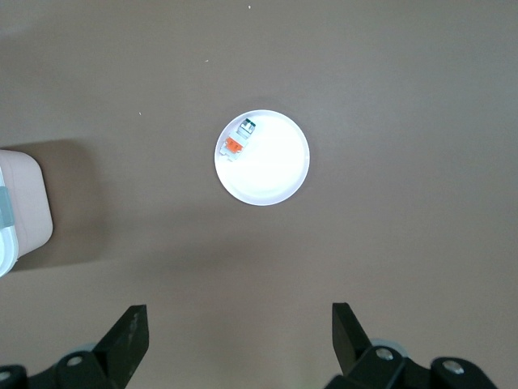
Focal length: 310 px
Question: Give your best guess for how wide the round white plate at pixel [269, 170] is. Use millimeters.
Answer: approximately 186 mm

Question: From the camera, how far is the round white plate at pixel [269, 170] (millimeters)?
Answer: approximately 627 mm

